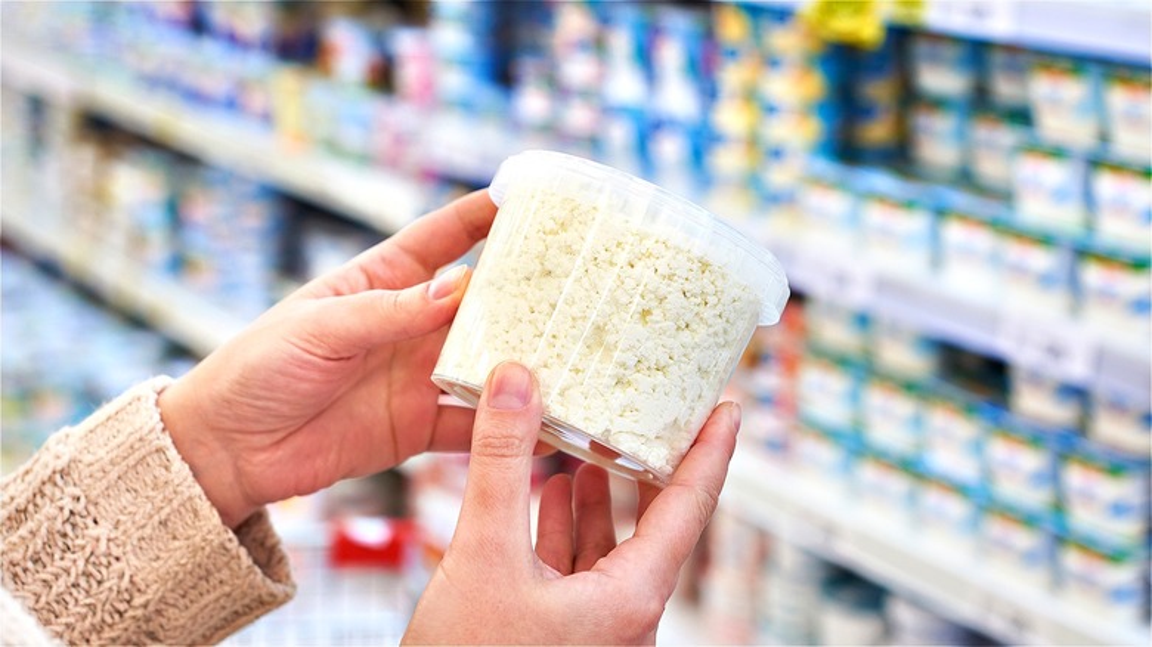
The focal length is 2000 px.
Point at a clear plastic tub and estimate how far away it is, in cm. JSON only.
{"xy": [610, 310], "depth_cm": 71.8}
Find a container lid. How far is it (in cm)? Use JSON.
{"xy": [663, 204], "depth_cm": 71.9}
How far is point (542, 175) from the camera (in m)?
0.739
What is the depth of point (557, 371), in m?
0.721
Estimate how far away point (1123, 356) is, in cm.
94.0
